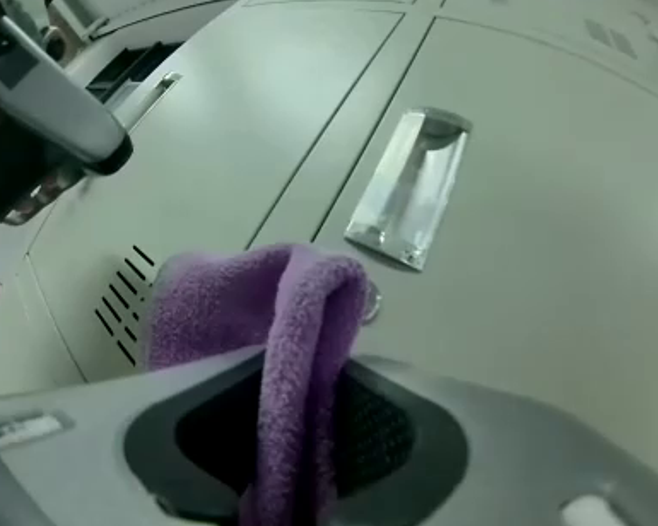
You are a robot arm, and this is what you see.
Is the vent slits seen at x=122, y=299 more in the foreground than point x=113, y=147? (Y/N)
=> N
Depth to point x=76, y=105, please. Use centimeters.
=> about 6.9cm
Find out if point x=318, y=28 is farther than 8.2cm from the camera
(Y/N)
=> Y
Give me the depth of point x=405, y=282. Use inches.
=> about 4.9in
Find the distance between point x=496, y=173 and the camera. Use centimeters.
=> about 13.2cm
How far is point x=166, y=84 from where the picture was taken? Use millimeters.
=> about 220mm
